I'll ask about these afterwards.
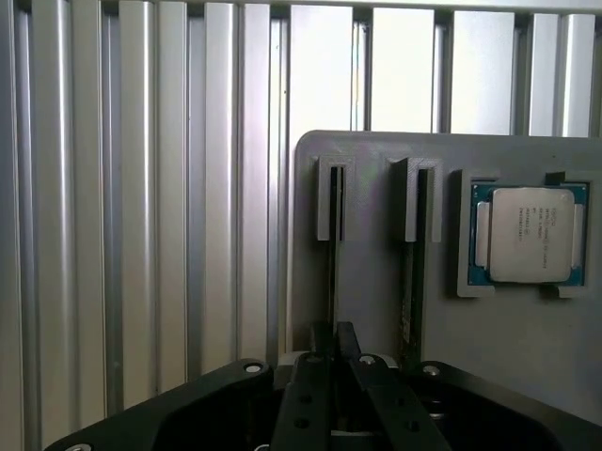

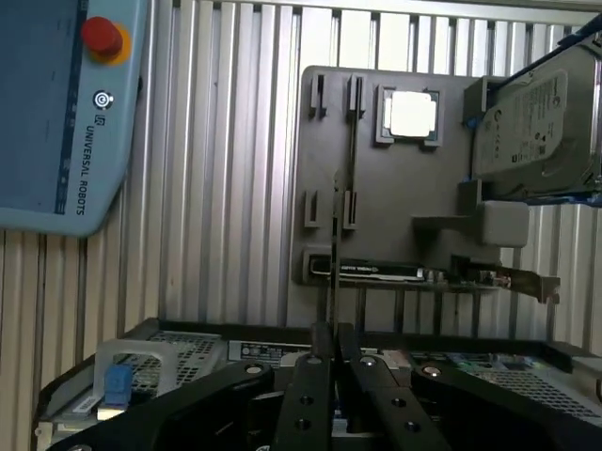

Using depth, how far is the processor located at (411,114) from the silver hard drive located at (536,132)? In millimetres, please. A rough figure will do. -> 112 millimeters
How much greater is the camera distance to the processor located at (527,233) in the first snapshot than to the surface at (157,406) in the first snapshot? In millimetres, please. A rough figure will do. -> 77 millimeters
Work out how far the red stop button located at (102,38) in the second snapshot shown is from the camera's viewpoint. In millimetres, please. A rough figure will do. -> 303 millimeters
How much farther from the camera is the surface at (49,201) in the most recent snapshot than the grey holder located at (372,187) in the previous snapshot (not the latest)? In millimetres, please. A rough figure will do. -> 156 millimeters
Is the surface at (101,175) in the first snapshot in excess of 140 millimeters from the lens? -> yes
